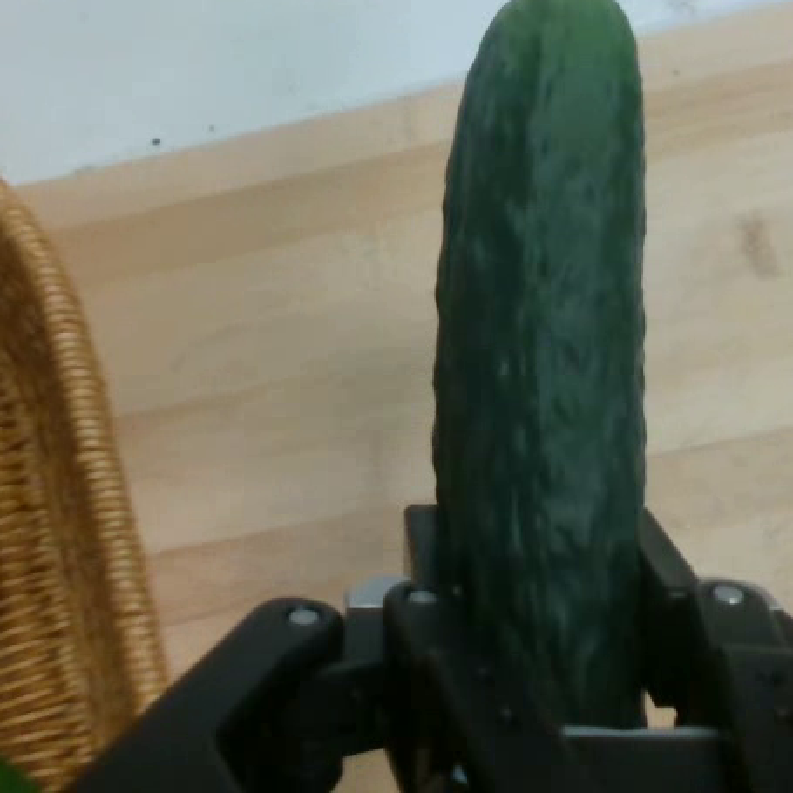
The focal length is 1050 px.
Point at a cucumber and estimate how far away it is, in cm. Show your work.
Location: (539, 427)
Endpoints: (436, 348), (642, 348)
Size in pixels = 642 - 436 = 206 px
Actual size ~ 3.0 cm
Depth = focal length * actual size / size in pixels = 1050 * 3.0 / 206 = 15.3 cm
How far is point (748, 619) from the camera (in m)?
0.131
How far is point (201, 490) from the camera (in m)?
0.352
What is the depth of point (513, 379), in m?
0.147
